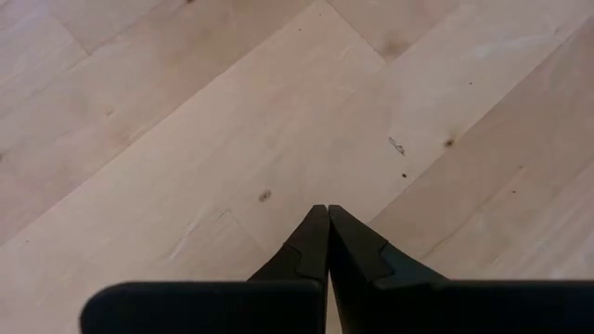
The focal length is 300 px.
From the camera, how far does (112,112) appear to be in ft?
0.438

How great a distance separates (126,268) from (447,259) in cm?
13.4

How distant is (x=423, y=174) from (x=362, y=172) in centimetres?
2.7

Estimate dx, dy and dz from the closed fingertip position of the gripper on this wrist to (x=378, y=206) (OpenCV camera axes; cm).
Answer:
(2.4, -0.3, 2.0)

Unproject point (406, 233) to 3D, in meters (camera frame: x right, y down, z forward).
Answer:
(0.046, 0.027, 0.128)

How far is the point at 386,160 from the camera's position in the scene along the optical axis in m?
0.133

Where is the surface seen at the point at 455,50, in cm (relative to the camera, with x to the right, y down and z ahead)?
(7.4, -5.7, 14.2)

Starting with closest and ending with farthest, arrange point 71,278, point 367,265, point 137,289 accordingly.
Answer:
point 137,289 → point 367,265 → point 71,278

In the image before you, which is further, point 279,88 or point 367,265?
point 279,88

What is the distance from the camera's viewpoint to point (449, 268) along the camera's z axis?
0.126 m

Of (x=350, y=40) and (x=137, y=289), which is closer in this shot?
(x=137, y=289)

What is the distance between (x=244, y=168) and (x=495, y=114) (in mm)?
117

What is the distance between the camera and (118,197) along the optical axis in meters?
0.127

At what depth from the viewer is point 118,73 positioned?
137 millimetres

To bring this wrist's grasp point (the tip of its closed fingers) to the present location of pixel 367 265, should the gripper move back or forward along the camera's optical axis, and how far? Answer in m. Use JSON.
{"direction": "back", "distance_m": 0.046}

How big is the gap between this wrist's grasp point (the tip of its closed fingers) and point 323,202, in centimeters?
2.0

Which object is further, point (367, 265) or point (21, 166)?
point (21, 166)

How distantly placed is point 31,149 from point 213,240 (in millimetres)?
90

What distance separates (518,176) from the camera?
0.436 ft

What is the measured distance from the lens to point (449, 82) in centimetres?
14.0

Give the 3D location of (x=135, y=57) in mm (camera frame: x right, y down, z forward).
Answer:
(-76, -52, 138)

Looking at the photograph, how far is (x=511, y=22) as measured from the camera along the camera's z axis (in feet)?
0.477

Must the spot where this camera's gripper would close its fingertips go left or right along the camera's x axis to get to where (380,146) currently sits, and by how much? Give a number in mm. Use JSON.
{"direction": "right", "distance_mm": 26}

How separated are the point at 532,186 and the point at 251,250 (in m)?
0.127

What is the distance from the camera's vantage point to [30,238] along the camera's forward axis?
0.406 ft

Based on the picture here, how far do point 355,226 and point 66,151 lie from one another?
5.05 inches

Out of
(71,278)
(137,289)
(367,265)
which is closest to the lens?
(137,289)
